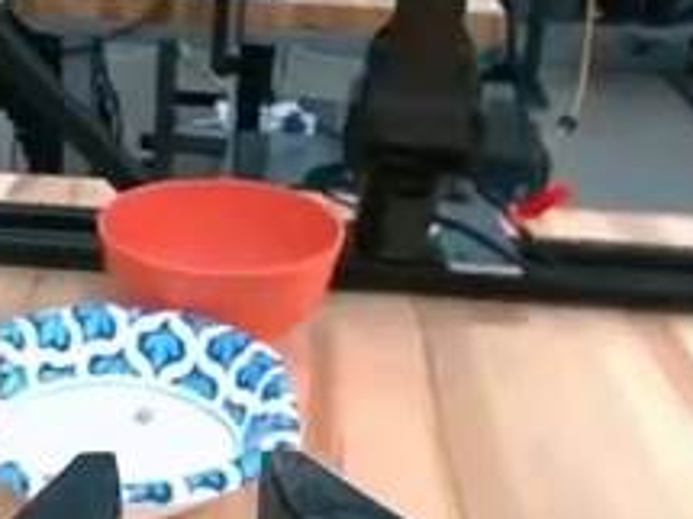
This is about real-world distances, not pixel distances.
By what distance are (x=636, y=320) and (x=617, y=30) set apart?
4.538 metres

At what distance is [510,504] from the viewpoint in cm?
53.8

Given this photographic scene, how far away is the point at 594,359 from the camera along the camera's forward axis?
0.694 m

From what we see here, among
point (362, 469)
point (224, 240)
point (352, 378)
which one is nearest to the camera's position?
point (362, 469)

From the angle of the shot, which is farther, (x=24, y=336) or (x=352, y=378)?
(x=352, y=378)

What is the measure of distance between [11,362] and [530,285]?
0.367m

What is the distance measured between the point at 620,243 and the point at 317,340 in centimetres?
26.9

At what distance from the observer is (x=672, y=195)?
353.4cm

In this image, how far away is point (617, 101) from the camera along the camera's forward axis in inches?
178.76

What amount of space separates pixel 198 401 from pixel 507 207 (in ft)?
1.101

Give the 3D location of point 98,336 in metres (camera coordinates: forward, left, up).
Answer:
(0.595, 0.143, -0.044)

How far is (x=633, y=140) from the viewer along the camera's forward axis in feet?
13.357

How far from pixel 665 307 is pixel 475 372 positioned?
7.07 inches

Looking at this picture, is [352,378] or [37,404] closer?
[37,404]

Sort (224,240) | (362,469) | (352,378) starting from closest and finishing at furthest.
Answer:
(362,469)
(352,378)
(224,240)

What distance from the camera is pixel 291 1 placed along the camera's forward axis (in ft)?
5.897

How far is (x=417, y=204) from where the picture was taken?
74.2cm

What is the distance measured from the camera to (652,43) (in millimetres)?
5077

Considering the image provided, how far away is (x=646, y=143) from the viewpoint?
13.250ft

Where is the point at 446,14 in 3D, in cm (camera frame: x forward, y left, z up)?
(65.1, -5.4, 14.2)

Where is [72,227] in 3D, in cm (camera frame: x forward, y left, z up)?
(78.8, 21.0, 2.5)
